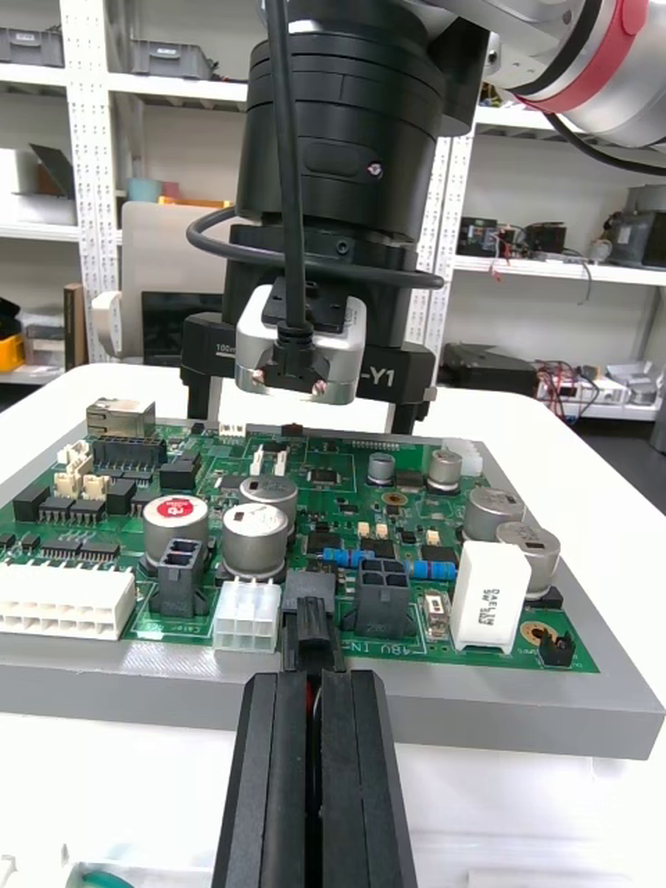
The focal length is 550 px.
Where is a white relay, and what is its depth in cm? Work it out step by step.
Pixel: (483, 597)
Endpoints: (480, 648), (499, 543)
Size in the image = sqrt((499 - 480)**2 + (648 - 543)**2) = 107 px
Real size ~ 2.5 cm
Distance from the camera = focal length * real size / size in the image = 550 * 2.5 / 107 = 12.9 cm
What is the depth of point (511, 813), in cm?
13.3
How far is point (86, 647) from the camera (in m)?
0.121
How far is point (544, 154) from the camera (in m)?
2.637
